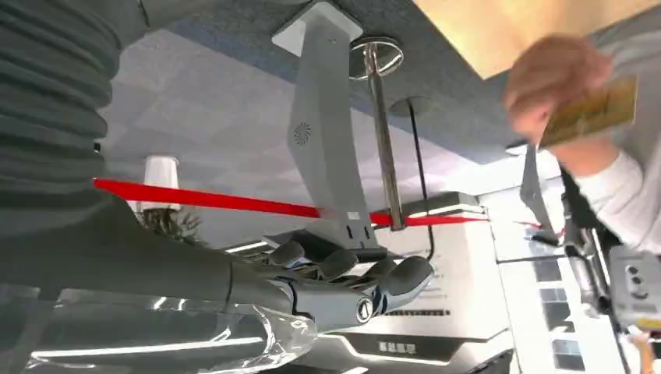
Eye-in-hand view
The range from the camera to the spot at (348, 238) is 1.2 meters.
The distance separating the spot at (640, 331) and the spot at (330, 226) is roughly 1.4 meters.
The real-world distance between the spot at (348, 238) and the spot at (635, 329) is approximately 1.3 meters.
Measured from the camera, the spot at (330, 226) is 1.2 meters away.
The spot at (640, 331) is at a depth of 1.4 meters.
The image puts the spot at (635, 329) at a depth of 1.4 meters.
